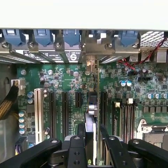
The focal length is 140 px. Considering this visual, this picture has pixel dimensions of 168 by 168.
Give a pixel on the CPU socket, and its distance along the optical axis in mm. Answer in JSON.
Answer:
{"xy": [156, 134], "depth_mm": 231}

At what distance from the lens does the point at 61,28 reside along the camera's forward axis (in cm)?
6.6

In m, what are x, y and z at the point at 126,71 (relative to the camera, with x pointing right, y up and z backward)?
(0.068, 0.020, -0.222)

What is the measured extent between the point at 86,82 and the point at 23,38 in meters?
0.134

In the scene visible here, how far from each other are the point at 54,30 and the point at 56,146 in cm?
8.4

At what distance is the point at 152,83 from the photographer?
0.228m

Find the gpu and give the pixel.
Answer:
(91, 105)

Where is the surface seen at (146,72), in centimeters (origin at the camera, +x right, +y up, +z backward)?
(9.8, 1.8, -21.7)

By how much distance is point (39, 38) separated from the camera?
0.308 feet

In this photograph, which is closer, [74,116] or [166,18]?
[166,18]

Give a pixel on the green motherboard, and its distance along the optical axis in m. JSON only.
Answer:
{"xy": [64, 84], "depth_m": 0.218}

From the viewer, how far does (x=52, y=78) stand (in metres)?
0.216

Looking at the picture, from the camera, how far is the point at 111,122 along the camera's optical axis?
226mm

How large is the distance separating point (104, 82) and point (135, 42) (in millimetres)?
116

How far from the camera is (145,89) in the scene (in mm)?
228

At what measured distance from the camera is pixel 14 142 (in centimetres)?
21.3

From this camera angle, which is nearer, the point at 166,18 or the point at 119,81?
the point at 166,18

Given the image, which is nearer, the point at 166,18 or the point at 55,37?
the point at 166,18

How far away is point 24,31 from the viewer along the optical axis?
0.099 metres
